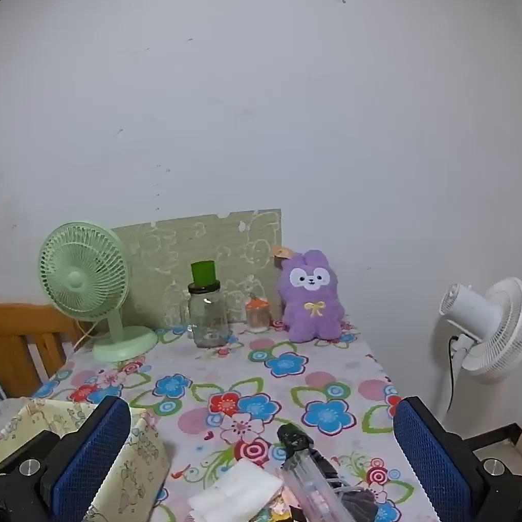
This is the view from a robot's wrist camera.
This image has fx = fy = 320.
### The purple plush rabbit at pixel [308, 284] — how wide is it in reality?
11.9 centimetres.

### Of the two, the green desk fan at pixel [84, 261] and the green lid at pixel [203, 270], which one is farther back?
The green lid.

